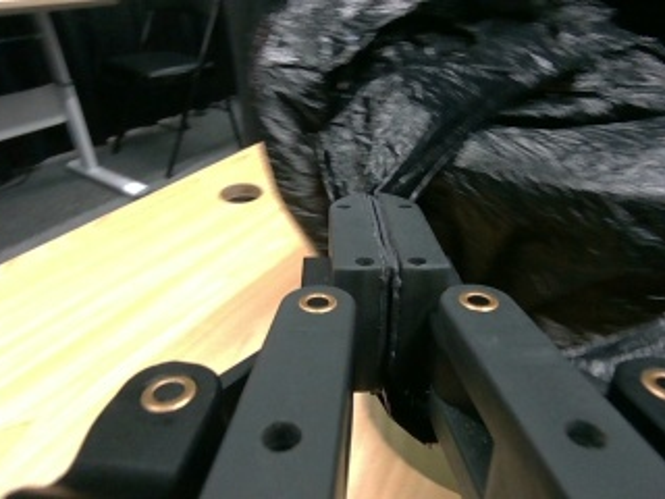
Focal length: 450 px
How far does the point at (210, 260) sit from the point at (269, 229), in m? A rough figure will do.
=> Around 0.07 metres, point to point.
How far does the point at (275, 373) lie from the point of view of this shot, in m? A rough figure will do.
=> 0.06 metres from the camera.
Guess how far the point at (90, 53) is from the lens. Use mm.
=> Estimated at 1989 millimetres.
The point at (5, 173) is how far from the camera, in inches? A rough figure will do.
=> 76 inches or so.
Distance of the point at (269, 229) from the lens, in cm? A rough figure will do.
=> The camera is 46 centimetres from the point at (269, 229).
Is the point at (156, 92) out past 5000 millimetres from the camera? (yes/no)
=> no
